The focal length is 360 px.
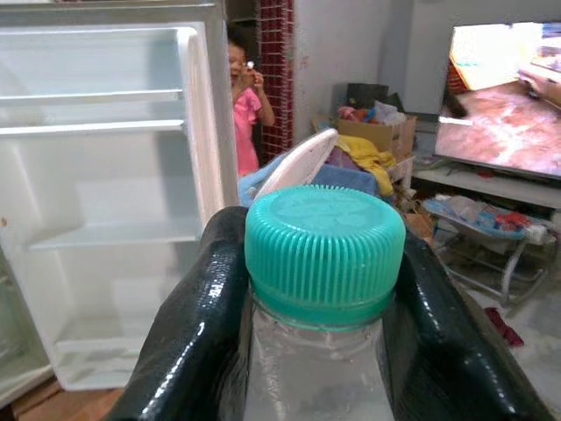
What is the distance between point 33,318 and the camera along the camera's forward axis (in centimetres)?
66.9

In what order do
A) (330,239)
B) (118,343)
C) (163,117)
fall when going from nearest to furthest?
(330,239) → (163,117) → (118,343)

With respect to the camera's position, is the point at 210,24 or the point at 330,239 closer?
the point at 330,239

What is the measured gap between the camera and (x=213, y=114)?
60.7cm

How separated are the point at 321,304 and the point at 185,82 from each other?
51.3cm

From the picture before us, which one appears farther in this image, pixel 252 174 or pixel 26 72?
pixel 252 174

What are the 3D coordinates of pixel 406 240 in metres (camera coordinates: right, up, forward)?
(0.027, -0.007, 0.077)

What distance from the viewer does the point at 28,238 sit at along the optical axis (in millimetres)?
643

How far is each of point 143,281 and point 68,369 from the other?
23.4 cm

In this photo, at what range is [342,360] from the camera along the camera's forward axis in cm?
7.3

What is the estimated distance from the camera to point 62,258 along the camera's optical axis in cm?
71.7

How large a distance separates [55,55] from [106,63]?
0.252ft

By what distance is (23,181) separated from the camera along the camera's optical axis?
63.6 cm

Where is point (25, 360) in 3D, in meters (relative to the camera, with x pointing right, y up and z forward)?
(-0.627, -0.378, 0.876)

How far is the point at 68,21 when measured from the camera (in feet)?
1.77

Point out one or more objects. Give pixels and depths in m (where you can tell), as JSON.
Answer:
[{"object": "clear water bottle", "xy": [316, 352]}, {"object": "teal cap", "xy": [324, 250], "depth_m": 0.060}]

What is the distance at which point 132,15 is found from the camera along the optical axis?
543 mm

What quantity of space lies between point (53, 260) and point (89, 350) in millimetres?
197
